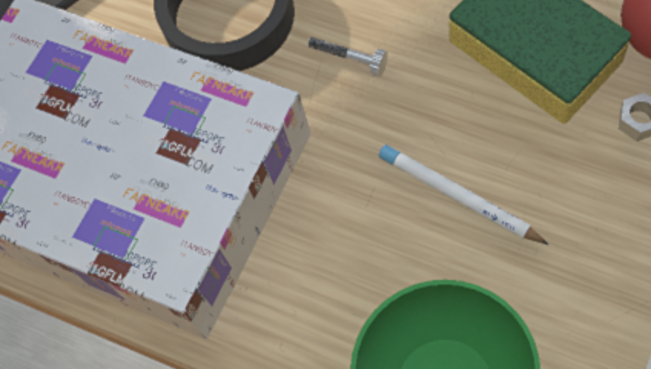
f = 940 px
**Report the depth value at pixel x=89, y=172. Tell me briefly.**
Looking through the camera, pixel x=89, y=172 is about 0.578 meters away.

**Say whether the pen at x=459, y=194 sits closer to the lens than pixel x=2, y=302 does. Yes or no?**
Yes

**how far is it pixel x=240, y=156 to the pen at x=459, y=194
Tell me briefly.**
The straight-line distance between pixel x=240, y=156 and the pen at x=459, y=194 is 0.141 meters.

